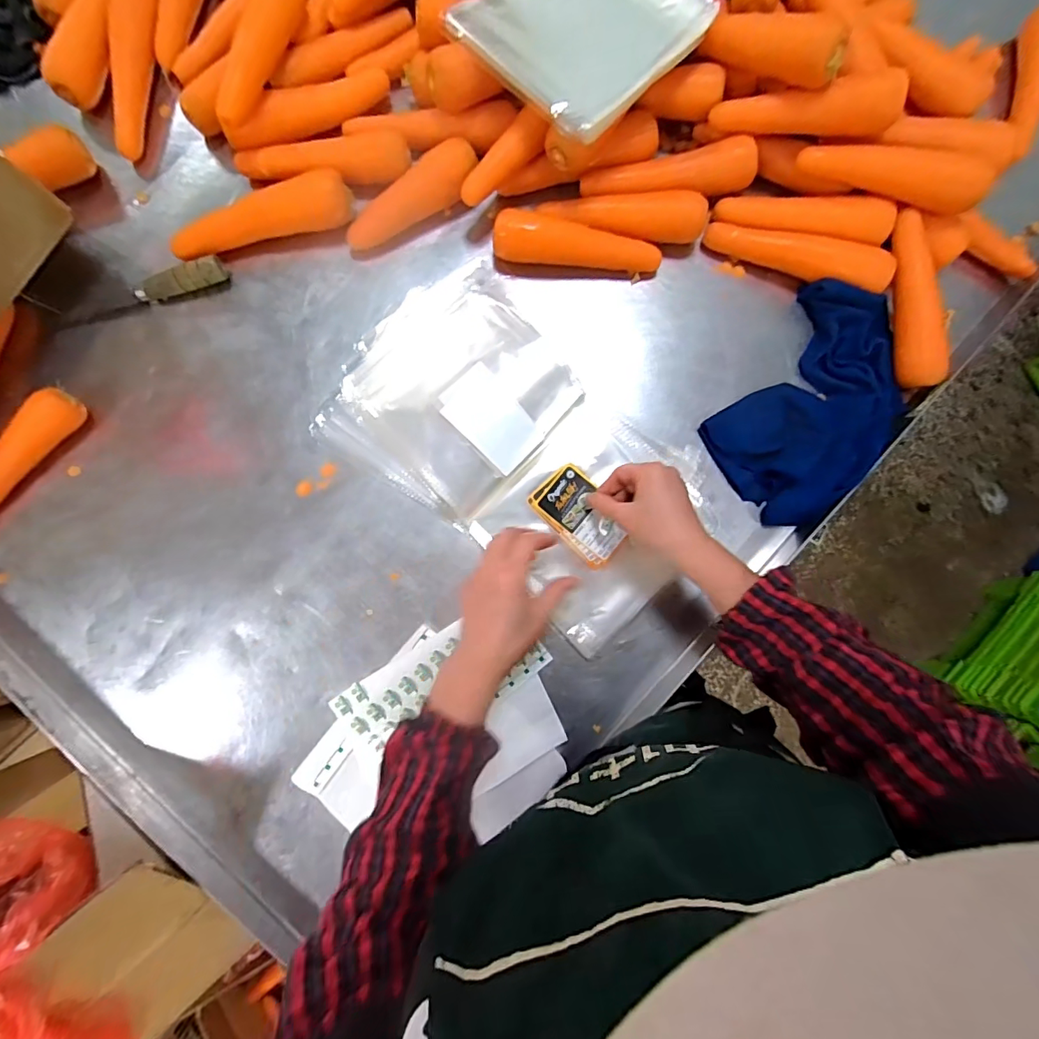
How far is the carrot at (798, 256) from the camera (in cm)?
55.1
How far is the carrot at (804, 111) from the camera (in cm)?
50.5
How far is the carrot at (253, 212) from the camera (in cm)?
53.7
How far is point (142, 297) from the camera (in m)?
0.52
